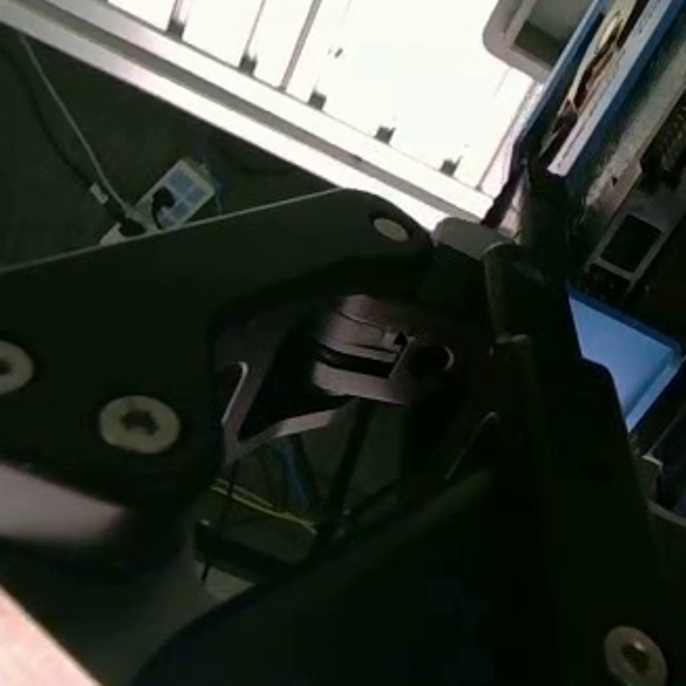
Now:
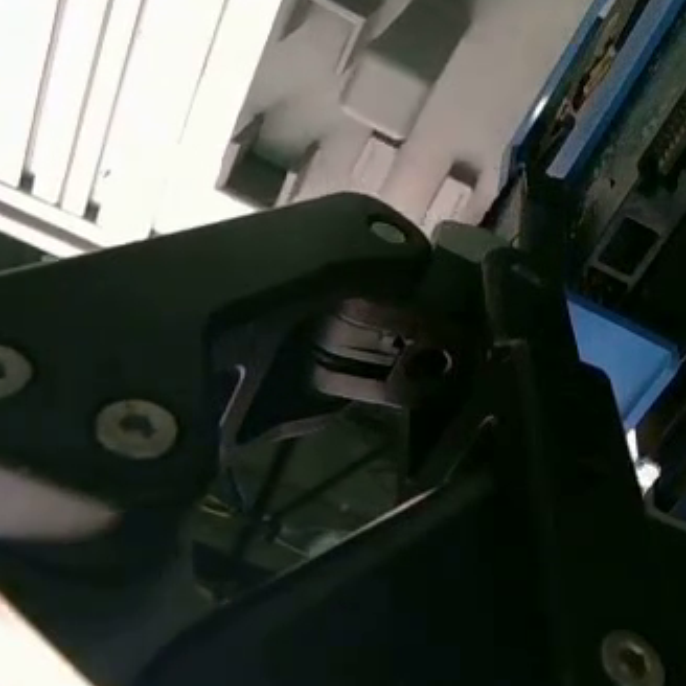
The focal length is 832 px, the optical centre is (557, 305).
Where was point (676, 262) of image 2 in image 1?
moved
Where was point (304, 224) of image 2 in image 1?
on the gripper
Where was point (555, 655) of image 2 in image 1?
on the gripper
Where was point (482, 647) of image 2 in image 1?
on the gripper
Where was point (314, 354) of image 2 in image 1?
on the gripper
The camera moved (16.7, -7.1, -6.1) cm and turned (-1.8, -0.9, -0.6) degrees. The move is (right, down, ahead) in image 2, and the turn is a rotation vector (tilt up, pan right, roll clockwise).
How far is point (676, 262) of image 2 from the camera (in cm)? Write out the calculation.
In image 1: it moved, so can't triangulate
Estimated depth ≈ 12.5 cm
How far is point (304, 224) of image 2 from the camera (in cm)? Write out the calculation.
In image 1: it moves with the camera, so can't triangulate
Estimated depth ≈ 10.5 cm
